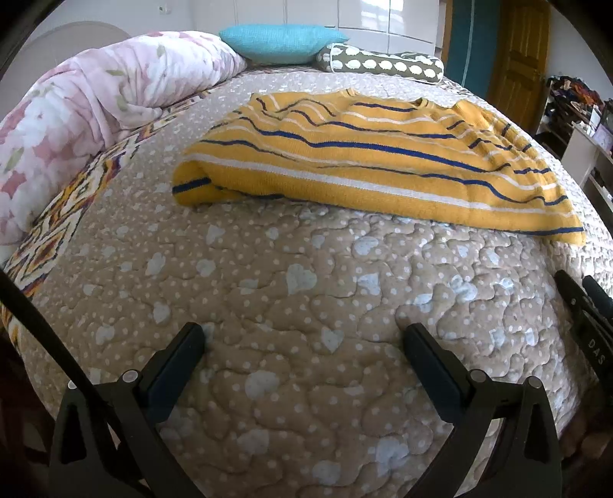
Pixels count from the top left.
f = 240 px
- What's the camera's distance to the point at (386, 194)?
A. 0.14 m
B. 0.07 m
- A.
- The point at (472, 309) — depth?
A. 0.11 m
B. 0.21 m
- A.
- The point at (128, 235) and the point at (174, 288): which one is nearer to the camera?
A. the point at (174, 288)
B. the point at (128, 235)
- A.
